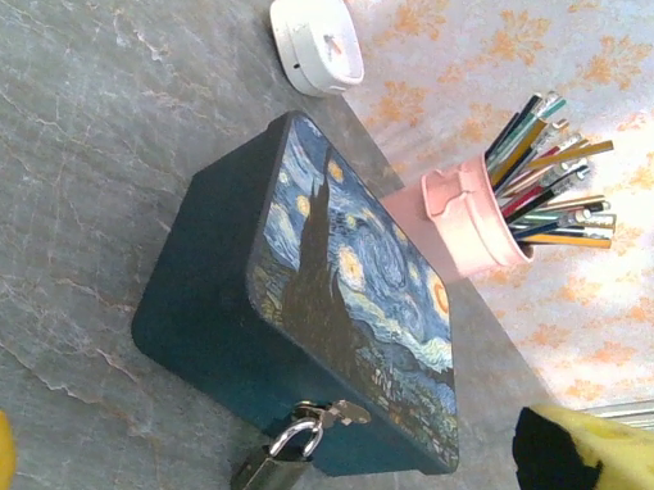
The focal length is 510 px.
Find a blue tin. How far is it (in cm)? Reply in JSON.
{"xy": [223, 311], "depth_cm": 18.9}
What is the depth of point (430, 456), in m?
0.243
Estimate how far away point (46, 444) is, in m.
0.182
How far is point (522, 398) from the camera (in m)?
0.644
